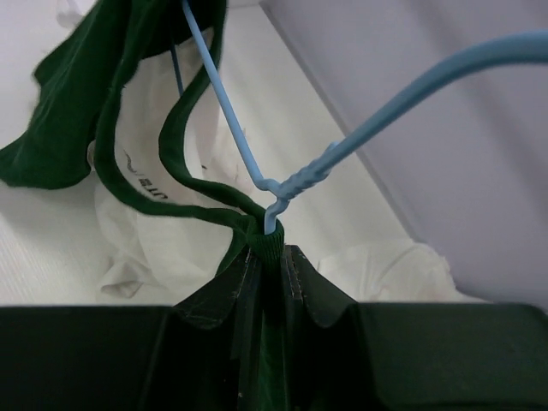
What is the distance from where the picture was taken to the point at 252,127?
573 mm

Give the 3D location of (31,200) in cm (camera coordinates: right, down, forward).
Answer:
(-29.0, -0.4, 40.3)

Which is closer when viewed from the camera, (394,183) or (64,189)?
(64,189)

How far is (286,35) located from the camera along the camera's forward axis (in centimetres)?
69.5

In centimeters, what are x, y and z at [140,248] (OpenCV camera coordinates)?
(-15.5, 5.3, 40.2)

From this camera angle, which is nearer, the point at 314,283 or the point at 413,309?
the point at 413,309

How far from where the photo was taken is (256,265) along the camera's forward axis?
116 mm

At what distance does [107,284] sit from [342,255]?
34.8 cm

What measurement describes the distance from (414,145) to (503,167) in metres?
0.141

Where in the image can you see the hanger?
(229, 116)

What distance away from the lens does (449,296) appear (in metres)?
0.600

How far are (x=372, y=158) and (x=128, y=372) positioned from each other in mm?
679

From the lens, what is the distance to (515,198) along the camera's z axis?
49.7 cm

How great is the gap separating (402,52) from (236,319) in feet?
1.897

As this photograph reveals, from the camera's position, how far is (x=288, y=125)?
607mm

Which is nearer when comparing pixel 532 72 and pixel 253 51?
pixel 532 72

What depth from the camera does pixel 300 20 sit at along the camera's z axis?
0.666 meters

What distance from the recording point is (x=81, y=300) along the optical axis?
1.278 ft
